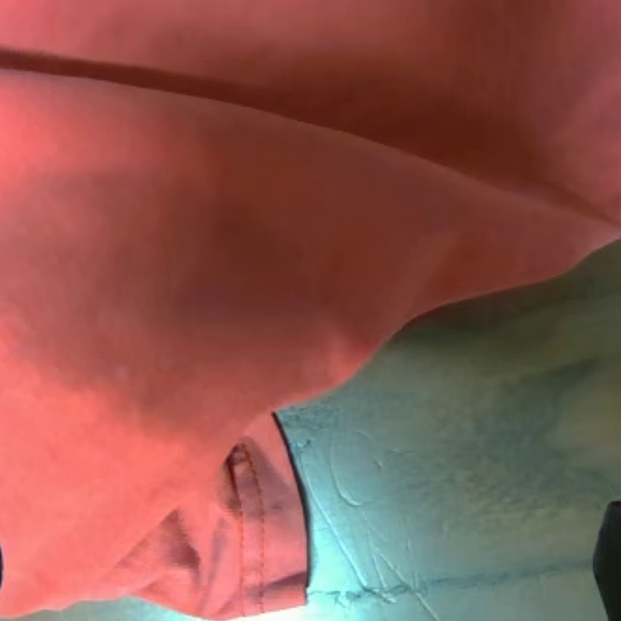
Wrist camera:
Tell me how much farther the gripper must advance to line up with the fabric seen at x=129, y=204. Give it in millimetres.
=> About 95 millimetres
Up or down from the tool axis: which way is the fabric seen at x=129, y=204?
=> Up
